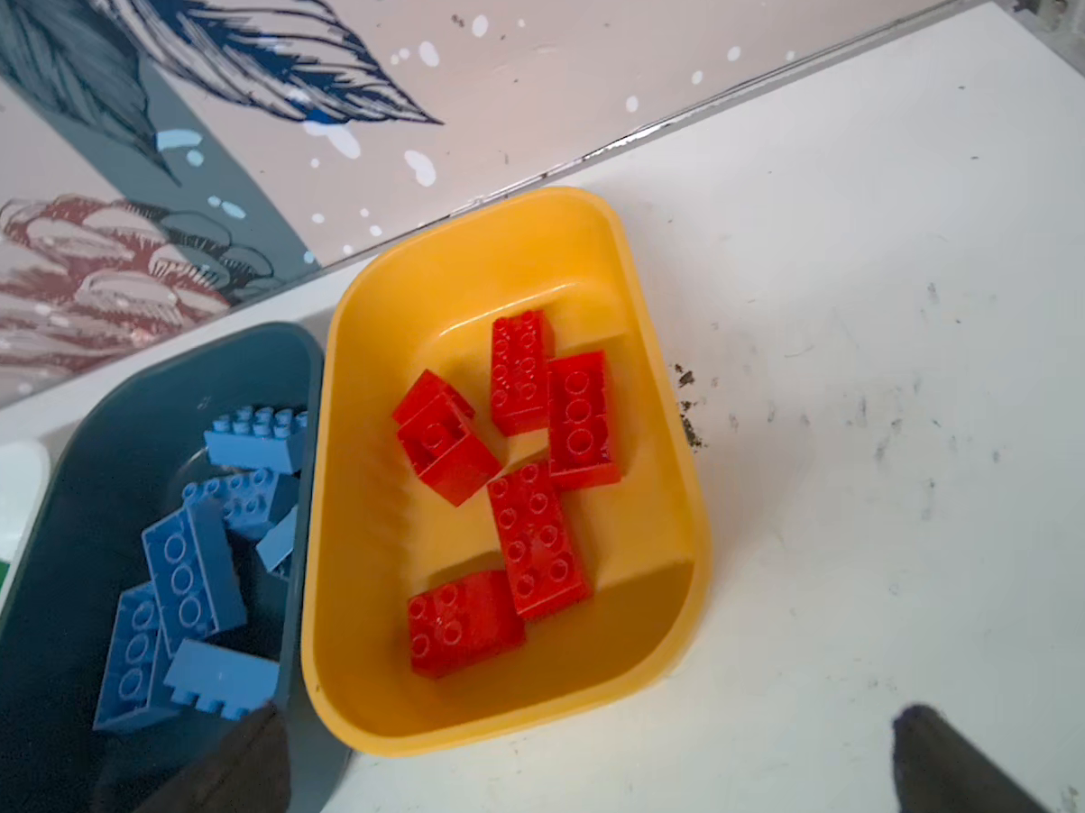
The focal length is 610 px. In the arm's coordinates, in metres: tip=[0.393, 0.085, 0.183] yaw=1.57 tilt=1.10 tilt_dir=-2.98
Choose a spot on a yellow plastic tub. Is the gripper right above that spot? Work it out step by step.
Yellow plastic tub: pixel (384, 382)
Where the gripper would land: (729, 796)
Gap right in the image ≈ -0.162 m
Gap up in the image ≈ 0.190 m
Image right, in the arm's axes = (cos(yaw), sin(yaw)) = (cos(1.57), sin(1.57)) = (0.001, 1.000)
Image up, in the arm's axes = (-sin(yaw), cos(yaw)) = (-1.000, 0.001)
Move = gap right · image right + gap up · image up = -0.162 · (0.001, 1.000) + 0.190 · (-1.000, 0.001) = (-0.190, -0.162) m
New position = tip + move = (0.393, 0.085) + (-0.190, -0.162) = (0.203, -0.077) m
Length of the move = √((-0.190)² + (-0.162)²) = 0.250 m
Lined up (within 0.02 m)? 0.250 ≥ 0.02, so no
